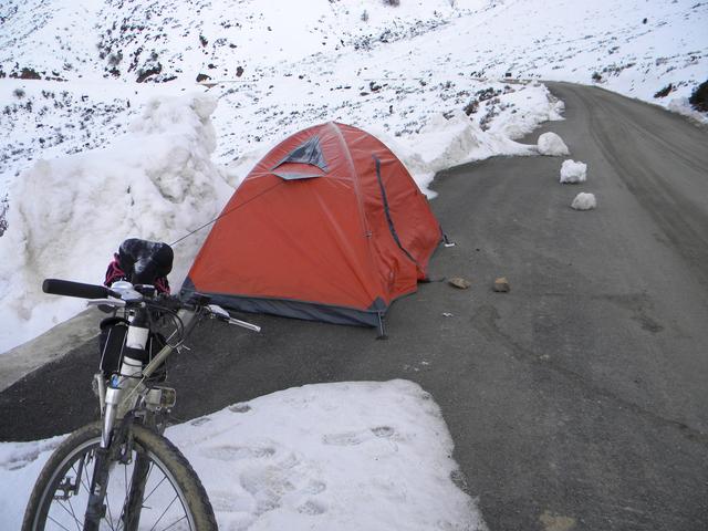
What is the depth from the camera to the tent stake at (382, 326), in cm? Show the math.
Opposite edges: (380, 313), (380, 340)
Physical size parallel to the image plane ≈ 27.7 cm
Size in pixels = 340 - 313 = 27 px
Focal length ≈ 490 px
Distance = focal length × physical size / size in pixels = 490 × 27.7 / 27 = 502.7 cm
